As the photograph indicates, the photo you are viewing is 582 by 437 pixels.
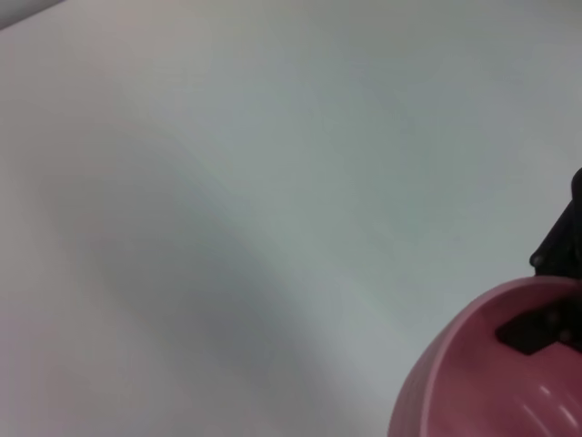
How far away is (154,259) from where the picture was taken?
0.358 m

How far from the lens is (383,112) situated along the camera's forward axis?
1.363 ft

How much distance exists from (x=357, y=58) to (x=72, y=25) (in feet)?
0.668

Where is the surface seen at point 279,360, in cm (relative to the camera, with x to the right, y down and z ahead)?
(-0.7, 8.9, 36.4)

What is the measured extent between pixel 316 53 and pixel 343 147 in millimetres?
76

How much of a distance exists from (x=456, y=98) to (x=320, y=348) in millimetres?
218

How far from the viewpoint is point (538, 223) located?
0.429 meters

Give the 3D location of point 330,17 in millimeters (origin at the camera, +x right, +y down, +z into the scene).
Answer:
(31, -161, 434)

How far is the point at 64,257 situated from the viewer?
13.62 inches

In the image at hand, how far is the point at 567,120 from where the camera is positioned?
460 mm

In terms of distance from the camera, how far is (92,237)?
35.2cm

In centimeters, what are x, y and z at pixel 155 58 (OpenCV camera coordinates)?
(-9.3, -11.5, 38.8)

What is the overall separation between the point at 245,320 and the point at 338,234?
88 millimetres

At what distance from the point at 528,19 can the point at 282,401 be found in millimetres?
382

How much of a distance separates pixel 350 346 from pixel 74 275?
18.4 centimetres

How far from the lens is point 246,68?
0.400 m

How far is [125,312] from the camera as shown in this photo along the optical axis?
0.347 m

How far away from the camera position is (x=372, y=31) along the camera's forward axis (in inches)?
17.20
